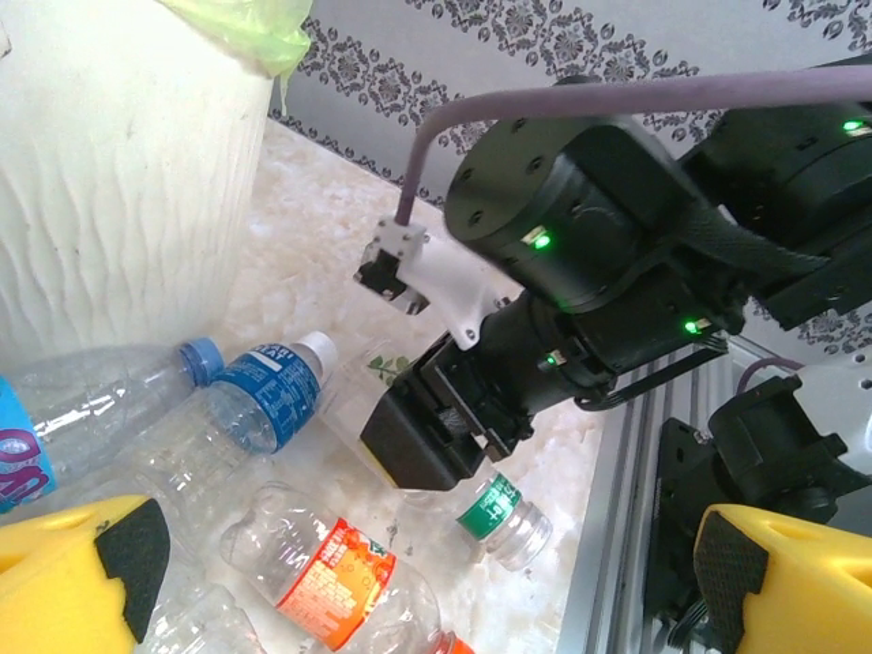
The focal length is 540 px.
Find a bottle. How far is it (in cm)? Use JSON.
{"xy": [71, 409], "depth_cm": 29.5}
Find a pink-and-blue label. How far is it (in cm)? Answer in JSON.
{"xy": [25, 469], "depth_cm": 26.6}
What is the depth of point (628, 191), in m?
0.176
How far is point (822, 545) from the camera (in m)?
0.075
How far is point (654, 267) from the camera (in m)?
0.195
